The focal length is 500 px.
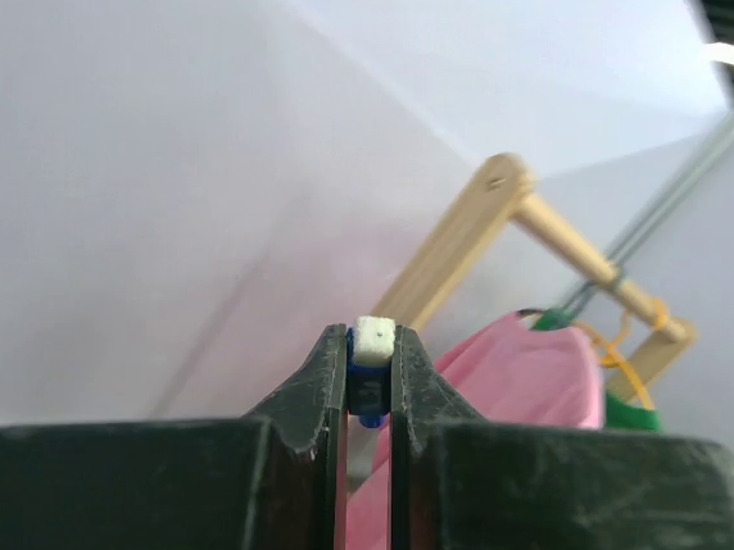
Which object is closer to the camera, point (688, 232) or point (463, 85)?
point (463, 85)

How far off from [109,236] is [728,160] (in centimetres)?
93.9

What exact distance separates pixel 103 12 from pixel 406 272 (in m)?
0.337

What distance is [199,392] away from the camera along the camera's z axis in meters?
0.696

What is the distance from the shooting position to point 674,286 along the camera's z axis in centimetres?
83.1

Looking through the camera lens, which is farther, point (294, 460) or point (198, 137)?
point (198, 137)

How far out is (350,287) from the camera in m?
0.715

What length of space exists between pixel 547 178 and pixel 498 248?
0.423 ft

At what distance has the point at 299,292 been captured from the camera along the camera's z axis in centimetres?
67.7

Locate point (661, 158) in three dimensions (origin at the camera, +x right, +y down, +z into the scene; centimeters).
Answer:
(50.4, -20.0, 85.0)

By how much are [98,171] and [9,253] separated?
0.119m

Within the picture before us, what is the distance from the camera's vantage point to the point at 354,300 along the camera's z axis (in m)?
0.732

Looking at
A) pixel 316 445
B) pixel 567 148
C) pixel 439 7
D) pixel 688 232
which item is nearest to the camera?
pixel 316 445

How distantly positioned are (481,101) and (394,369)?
60.1 centimetres

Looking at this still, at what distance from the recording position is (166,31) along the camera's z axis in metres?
0.450

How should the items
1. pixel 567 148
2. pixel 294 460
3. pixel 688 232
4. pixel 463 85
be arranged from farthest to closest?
pixel 688 232, pixel 567 148, pixel 463 85, pixel 294 460

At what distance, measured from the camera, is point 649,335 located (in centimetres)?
74.8

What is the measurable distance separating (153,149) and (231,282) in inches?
7.34

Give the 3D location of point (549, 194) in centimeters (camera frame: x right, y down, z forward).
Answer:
(28.6, -12.6, 78.4)

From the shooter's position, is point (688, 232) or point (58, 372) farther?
point (688, 232)

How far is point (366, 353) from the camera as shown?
122 mm

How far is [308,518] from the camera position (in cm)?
5.6

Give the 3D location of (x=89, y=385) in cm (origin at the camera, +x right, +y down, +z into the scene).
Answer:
(-33.6, 13.4, 60.5)
